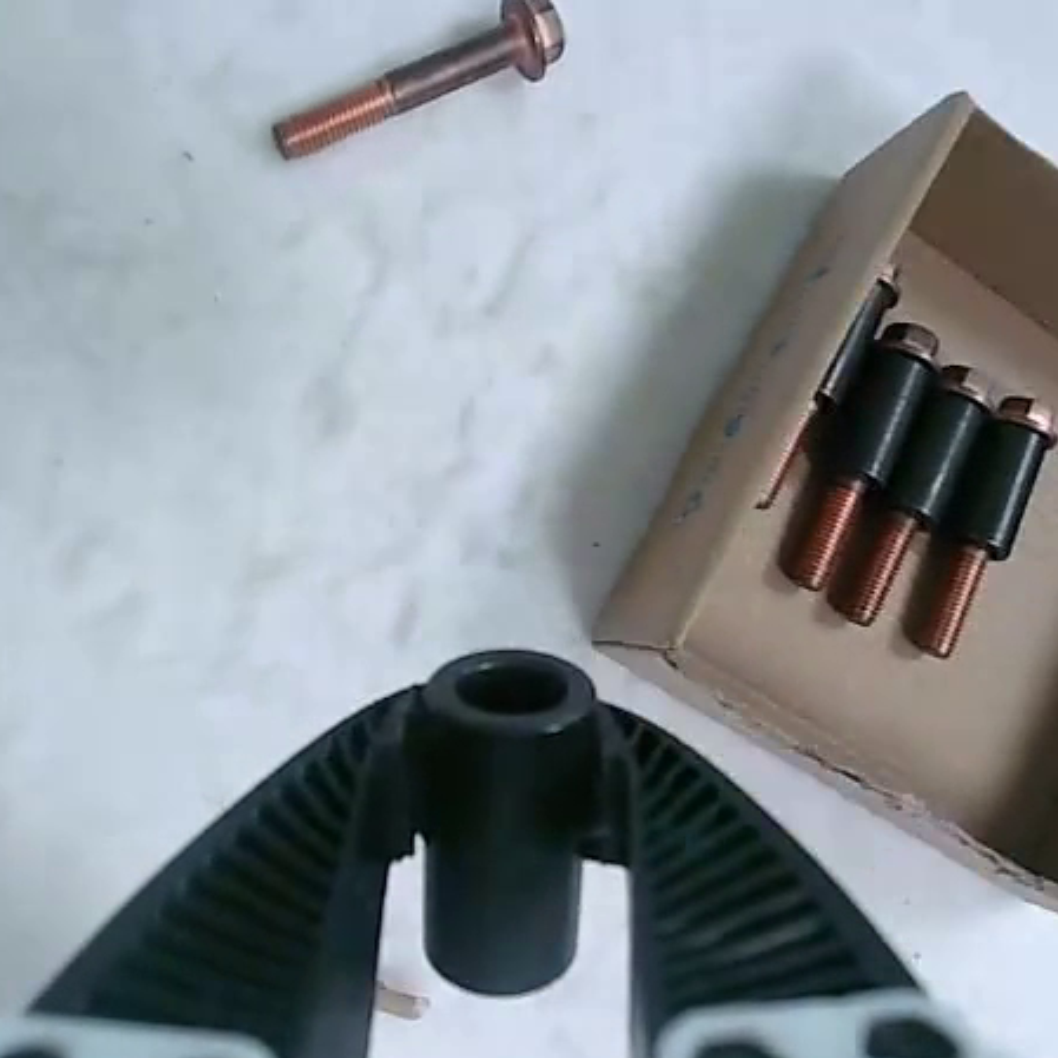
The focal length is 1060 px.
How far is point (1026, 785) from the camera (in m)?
0.300
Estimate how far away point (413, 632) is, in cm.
25.8
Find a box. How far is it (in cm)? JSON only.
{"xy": [724, 505], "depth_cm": 23.6}
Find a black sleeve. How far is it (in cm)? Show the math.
Pixel: (500, 825)
Endpoints: (505, 652), (535, 990)
Apparent span = √((535 - 505)² + (990 - 652)²) = 339 px
Physical span ≈ 4.2 cm
Distance = focal length × physical span / apparent span = 1060 × 4.2 / 339 = 13.1 cm
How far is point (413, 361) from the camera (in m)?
0.261
